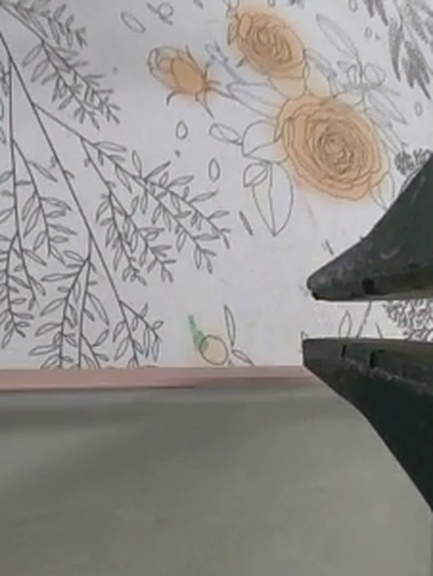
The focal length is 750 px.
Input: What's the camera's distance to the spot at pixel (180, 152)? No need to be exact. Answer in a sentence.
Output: The distance between the camera and the spot at pixel (180, 152) comes out to 224 mm.
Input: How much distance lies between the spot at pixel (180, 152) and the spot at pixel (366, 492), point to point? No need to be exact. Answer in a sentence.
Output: The distance of the spot at pixel (180, 152) from the spot at pixel (366, 492) is about 111 mm.
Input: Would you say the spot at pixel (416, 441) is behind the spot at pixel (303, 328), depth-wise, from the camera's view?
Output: No
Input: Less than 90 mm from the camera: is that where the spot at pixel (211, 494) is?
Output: No
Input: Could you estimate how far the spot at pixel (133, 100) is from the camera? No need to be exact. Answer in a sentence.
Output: The camera depth at the spot at pixel (133, 100) is 225 mm.
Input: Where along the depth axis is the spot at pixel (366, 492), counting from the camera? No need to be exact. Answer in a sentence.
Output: Judging by eye, the spot at pixel (366, 492) is 197 mm from the camera.
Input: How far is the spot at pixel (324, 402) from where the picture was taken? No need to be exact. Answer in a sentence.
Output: In this image, the depth of the spot at pixel (324, 402) is roughly 207 mm.
